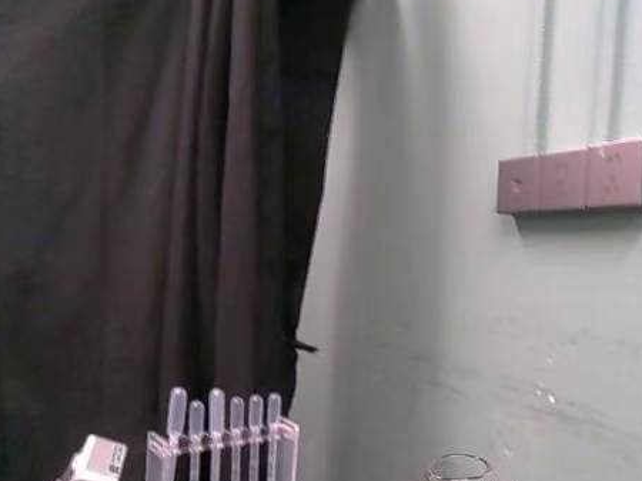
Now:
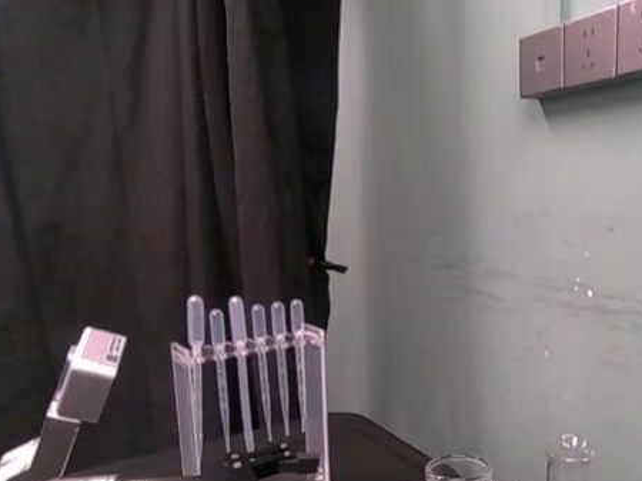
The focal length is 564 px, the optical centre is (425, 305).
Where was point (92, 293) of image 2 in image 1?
[56, 357]
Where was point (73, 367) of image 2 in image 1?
[77, 477]
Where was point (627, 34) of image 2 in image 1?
[595, 173]
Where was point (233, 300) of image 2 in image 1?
[214, 392]
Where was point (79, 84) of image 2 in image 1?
[75, 156]
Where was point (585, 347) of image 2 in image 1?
[545, 451]
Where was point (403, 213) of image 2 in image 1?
[376, 301]
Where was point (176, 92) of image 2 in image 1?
[170, 171]
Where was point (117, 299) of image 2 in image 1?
[82, 365]
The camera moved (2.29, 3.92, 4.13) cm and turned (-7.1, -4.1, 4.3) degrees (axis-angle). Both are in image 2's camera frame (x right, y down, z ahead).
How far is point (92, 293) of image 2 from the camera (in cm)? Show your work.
Match in image 1: (56, 357)
Lens distortion: small
Corrected for the turn = (56, 357) rotated by (7.1, 4.1, -4.3) degrees = (115, 311)
Disparity in x = 115 - 92 = 23 px
Pixels from centre = 115 - 425 = -310 px
Depth = (focal length * move right - pixels from centre * move ahead) / disparity = (564 * 2.29 - (-310) * 4.13) / 23 = (1291.56 - (-1280.3)) / 23 = 2571.86 / 23 = 111.8 cm
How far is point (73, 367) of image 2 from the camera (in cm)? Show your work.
Match in image 1: (77, 477)
Lens distortion: small
Corrected for the turn = (77, 477) rotated by (7.1, 4.1, -4.3) degrees = (150, 420)
Disparity in x = 150 - 73 = 77 px
Pixels from centre = 150 - 425 = -275 px
Depth = (focal length * move right - pixels from centre * move ahead) / disparity = (564 * 2.29 - (-275) * 4.13) / 77 = (1291.56 - (-1135.75)) / 77 = 2427.31 / 77 = 31.5 cm
